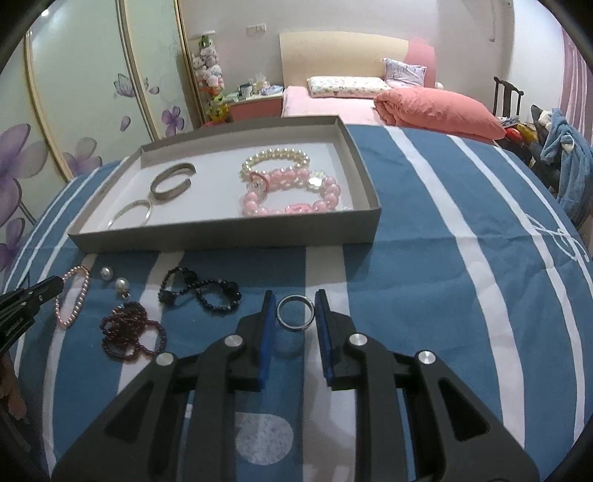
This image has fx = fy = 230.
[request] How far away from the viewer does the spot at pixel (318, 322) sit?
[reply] 97mm
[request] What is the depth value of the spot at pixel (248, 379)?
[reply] 63mm
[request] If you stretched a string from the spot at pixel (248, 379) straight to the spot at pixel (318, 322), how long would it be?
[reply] 44mm
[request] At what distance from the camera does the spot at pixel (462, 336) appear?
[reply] 108mm
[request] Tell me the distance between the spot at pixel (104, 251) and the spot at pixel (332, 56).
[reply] 2126mm
